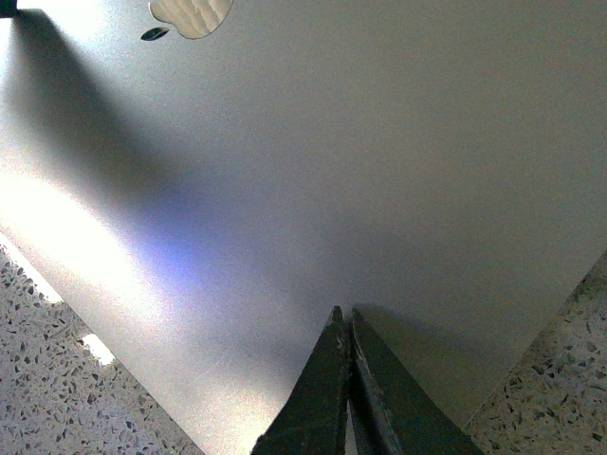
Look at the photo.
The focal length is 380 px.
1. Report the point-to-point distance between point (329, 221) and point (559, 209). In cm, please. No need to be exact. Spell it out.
six centimetres
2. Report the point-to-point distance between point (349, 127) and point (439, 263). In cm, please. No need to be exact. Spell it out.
five centimetres
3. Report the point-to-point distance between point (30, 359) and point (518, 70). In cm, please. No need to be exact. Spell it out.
nineteen centimetres
